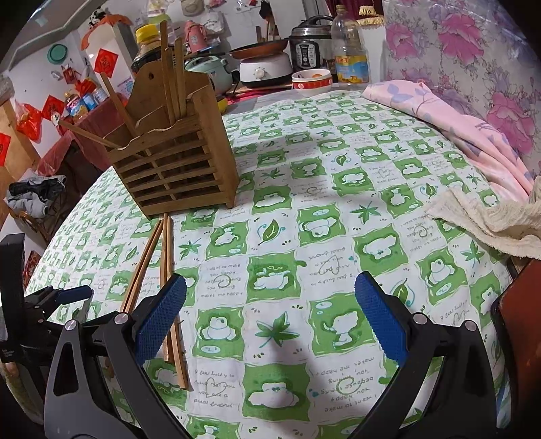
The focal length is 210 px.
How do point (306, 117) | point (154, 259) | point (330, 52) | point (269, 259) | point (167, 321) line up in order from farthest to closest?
point (330, 52) > point (306, 117) > point (154, 259) > point (269, 259) > point (167, 321)

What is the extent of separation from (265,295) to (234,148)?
0.274 m

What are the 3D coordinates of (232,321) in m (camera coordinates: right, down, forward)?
(-0.030, 0.081, 0.144)

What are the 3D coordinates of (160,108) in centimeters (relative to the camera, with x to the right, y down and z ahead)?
(-13.6, -13.3, 20.6)

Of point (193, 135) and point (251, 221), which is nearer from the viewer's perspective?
point (193, 135)

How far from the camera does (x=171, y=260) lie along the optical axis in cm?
20.3

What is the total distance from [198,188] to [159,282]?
11.8 cm

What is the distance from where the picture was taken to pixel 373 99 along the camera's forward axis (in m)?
0.389

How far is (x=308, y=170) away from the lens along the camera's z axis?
25.6cm

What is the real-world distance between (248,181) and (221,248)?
107mm

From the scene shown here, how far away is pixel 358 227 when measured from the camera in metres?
0.178

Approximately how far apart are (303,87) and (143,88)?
0.439 meters

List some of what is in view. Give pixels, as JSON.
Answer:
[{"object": "cream towel", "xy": [490, 220]}]

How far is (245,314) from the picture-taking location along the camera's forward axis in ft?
0.480

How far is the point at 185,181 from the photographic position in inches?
8.97

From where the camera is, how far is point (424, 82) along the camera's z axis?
316 mm

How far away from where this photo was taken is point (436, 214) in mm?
159

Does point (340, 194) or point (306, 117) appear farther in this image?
point (306, 117)
